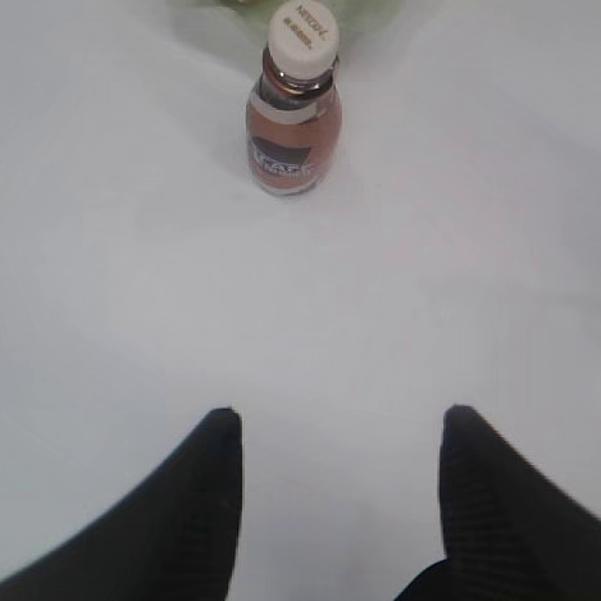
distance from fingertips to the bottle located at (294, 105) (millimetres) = 237
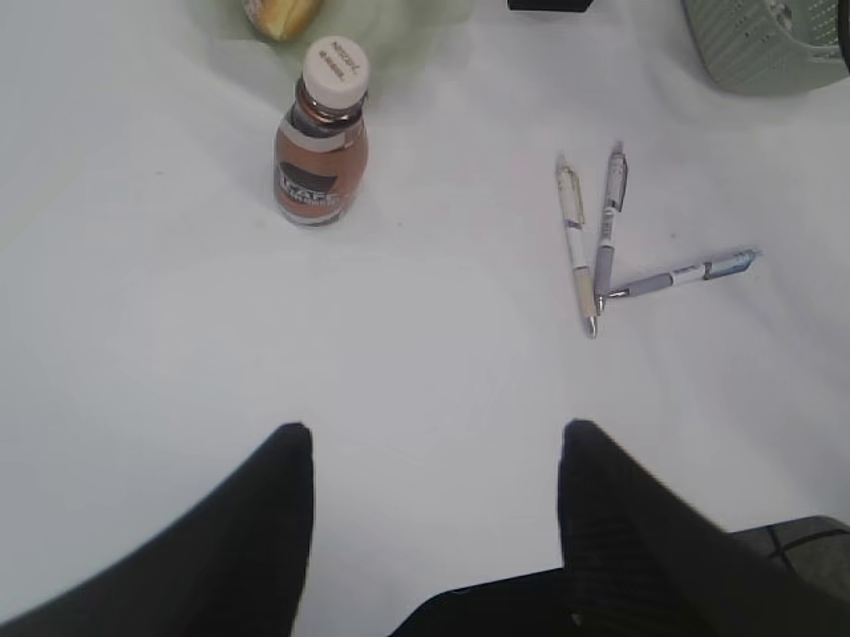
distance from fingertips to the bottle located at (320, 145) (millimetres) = 277
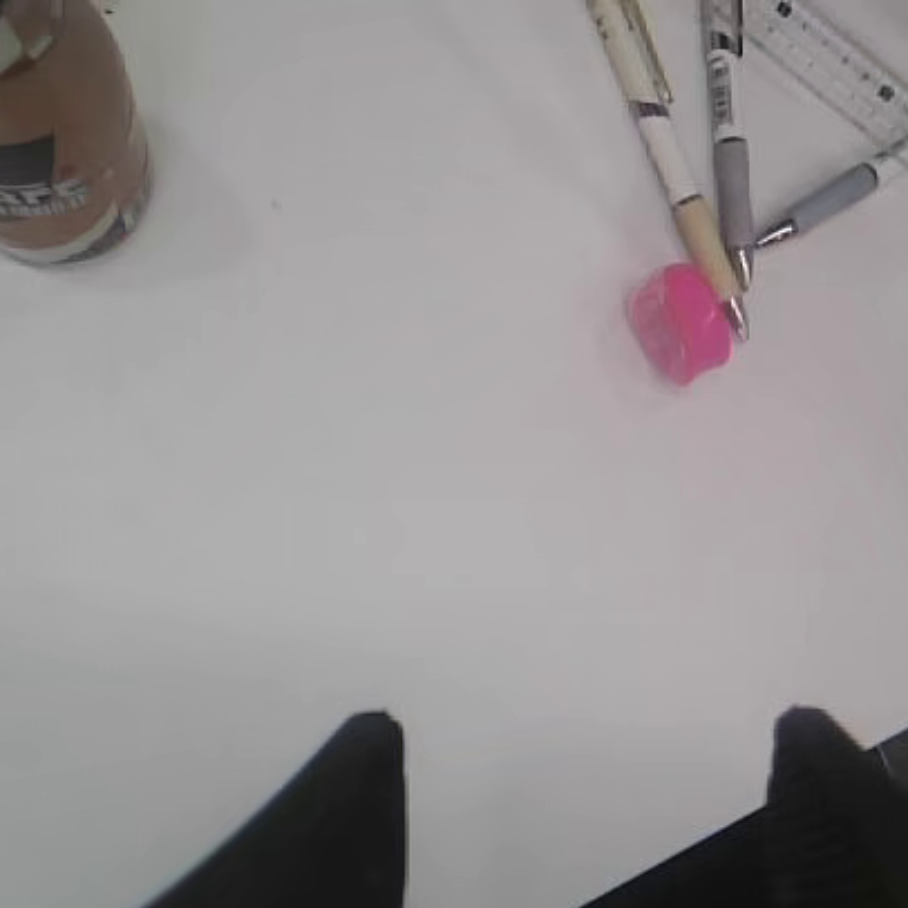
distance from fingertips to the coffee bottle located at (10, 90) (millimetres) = 223
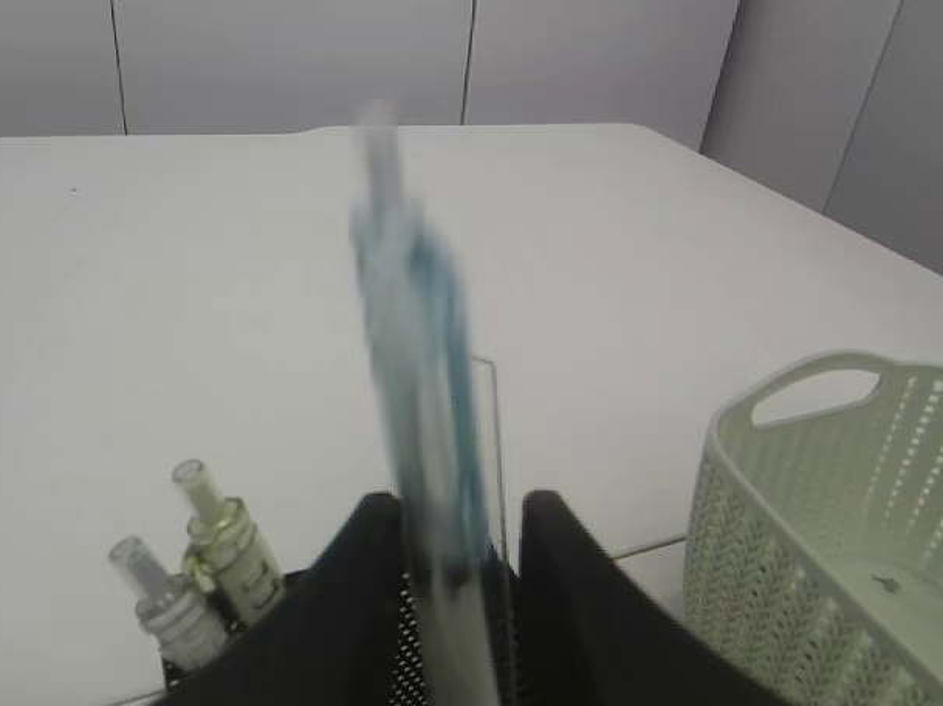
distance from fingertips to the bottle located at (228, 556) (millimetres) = 45
